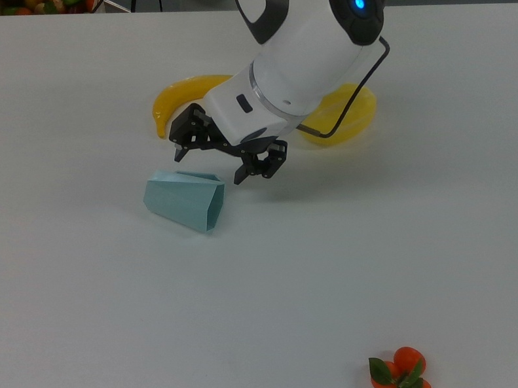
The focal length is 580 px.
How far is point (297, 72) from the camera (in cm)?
58.0
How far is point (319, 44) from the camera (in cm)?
54.7
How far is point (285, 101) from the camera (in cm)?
61.8
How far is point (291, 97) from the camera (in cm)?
61.4
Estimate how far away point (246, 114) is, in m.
0.625
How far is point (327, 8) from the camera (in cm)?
53.1
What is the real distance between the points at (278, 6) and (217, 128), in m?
0.192
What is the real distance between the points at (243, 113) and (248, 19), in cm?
9.5
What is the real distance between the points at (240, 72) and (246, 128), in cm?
6.5
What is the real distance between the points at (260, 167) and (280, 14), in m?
0.263
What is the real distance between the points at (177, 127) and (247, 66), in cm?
15.4
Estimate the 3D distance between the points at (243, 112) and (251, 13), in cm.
10.1
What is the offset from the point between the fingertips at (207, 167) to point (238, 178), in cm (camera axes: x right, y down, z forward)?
4.2, 1.6, 0.5
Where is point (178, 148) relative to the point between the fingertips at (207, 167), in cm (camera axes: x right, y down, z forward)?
-3.5, -2.0, -4.4
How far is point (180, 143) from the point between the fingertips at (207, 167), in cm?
6.8
